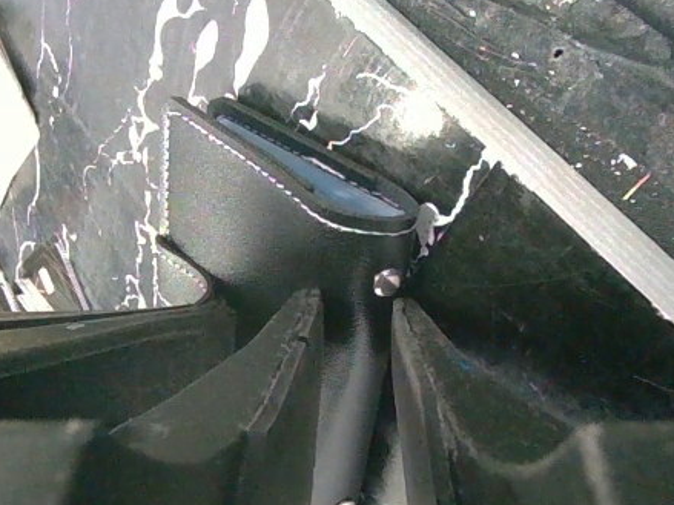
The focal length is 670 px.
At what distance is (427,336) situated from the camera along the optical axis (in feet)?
0.374

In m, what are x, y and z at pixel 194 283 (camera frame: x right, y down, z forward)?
(-0.037, 0.008, 0.177)

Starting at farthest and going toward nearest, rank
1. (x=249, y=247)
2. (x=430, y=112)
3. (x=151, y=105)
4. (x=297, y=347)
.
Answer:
(x=151, y=105) → (x=249, y=247) → (x=430, y=112) → (x=297, y=347)

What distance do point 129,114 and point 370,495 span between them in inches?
5.35

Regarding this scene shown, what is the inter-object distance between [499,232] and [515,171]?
13 mm

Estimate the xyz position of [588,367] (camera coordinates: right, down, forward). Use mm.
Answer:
(48, 22, 123)

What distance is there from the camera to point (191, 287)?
17.9 cm

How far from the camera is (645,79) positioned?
11.1 centimetres

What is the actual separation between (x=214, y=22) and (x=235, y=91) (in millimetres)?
18

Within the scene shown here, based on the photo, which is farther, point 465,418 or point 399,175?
point 399,175

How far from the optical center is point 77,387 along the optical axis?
0.135 m

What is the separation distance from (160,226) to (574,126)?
0.458 feet

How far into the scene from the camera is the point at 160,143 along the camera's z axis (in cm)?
20.4

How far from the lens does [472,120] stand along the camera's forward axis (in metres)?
0.128

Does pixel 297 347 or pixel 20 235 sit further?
pixel 20 235

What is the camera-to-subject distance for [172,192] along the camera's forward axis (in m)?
0.172

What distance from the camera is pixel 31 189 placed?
11.21 inches

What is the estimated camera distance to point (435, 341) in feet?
0.366

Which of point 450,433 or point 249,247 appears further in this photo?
point 249,247

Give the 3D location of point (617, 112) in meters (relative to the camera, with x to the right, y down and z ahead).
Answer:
(0.051, -0.026, 0.118)

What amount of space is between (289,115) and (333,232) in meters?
0.038

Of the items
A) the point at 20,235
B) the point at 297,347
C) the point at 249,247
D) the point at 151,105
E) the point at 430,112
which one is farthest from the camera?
the point at 20,235
